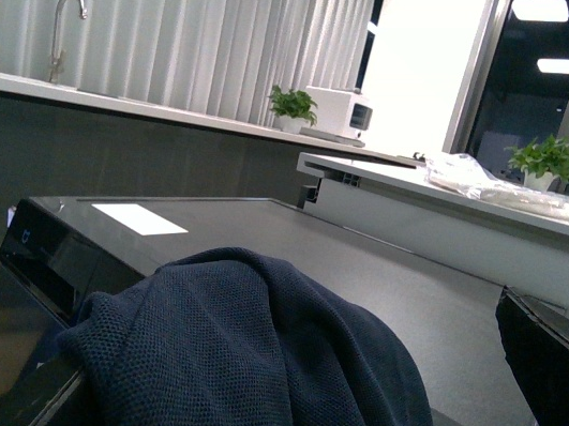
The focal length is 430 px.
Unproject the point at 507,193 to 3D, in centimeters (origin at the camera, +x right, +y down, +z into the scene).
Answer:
(39.0, -3.5, 74.9)

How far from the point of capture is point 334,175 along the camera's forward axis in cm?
94.1

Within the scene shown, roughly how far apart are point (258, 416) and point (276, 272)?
41 millimetres

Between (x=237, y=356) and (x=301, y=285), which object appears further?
(x=301, y=285)

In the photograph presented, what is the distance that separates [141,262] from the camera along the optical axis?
441mm

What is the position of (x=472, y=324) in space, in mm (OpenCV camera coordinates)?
(221, 132, 507)

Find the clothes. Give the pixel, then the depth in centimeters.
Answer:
(244,361), 9.3 centimeters

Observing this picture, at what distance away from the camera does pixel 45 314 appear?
18.97 inches

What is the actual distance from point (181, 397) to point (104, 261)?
1.334ft

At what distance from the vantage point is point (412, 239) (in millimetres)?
840

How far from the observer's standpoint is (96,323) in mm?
79

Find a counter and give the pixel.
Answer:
(148, 108)

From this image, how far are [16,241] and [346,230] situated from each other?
0.59 meters

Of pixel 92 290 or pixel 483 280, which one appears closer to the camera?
pixel 92 290

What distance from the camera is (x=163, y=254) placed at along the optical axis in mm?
483

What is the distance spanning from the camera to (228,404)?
8.3cm

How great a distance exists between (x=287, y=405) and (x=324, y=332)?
28 millimetres

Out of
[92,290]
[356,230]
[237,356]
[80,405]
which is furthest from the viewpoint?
[356,230]

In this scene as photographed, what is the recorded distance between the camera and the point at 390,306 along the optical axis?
1.650ft
